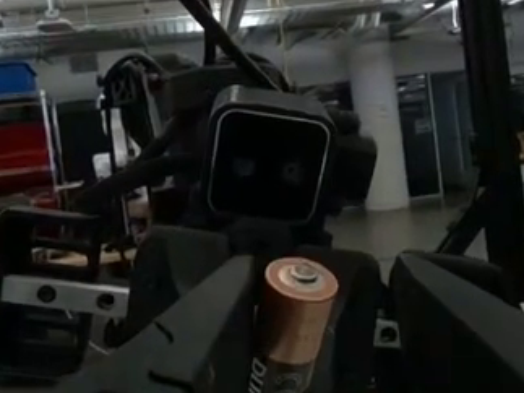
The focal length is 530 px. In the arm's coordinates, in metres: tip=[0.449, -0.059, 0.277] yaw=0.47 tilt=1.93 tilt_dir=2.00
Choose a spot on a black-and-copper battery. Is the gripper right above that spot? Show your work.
Black-and-copper battery: at (299, 289)
Going straight down, the gripper lands at: (321, 278)
Gap right in the image ≈ -0.005 m
Gap up in the image ≈ -0.012 m
Image right, in the arm's axes = (cos(yaw), sin(yaw)) = (cos(0.47), sin(0.47)) = (0.892, 0.453)
Image up, in the arm's axes = (-sin(yaw), cos(yaw)) = (-0.453, 0.892)
Move = gap right × image right + gap up × image up = -0.005 × (0.892, 0.453) + (-0.012) × (-0.453, 0.892) = (0.001, -0.013) m
Target = tip + move = (0.449, -0.059) + (0.001, -0.013) = (0.450, -0.072) m
Distance to move = √(0.001² + (-0.013)²) = 0.013 m
Lined up (within 0.02 m)? 0.013 < 0.02, so yes
